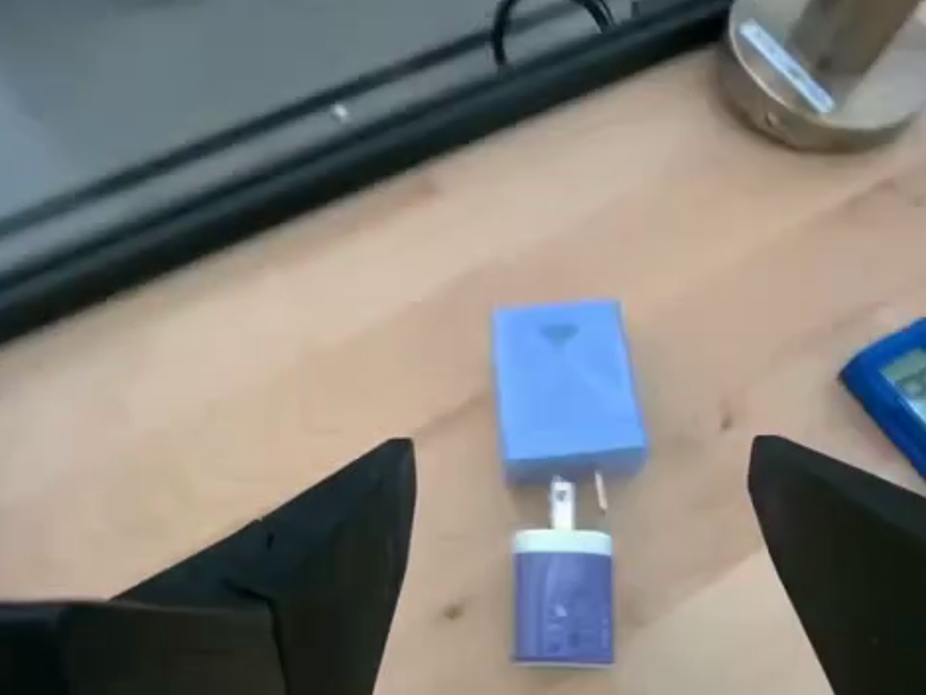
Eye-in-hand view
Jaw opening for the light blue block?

about 0.044 metres

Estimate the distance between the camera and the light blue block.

about 0.202 metres

